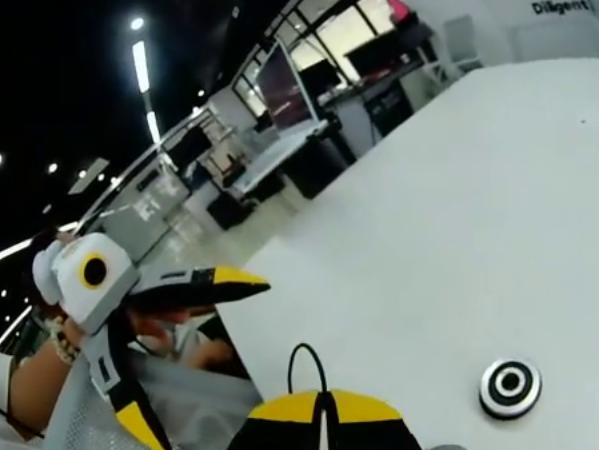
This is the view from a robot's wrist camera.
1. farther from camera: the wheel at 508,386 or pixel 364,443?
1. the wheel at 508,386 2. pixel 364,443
1
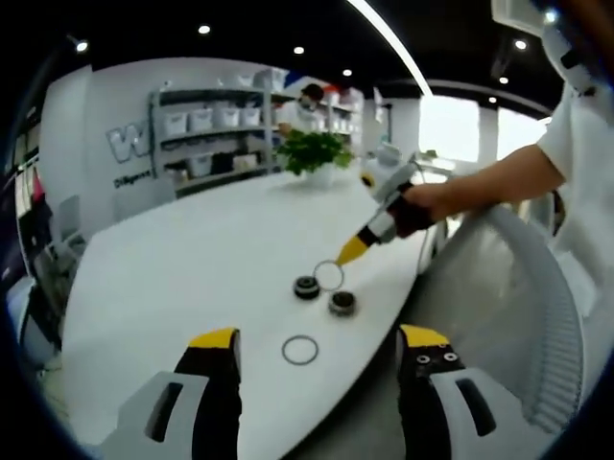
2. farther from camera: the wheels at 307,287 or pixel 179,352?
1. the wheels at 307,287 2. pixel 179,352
1
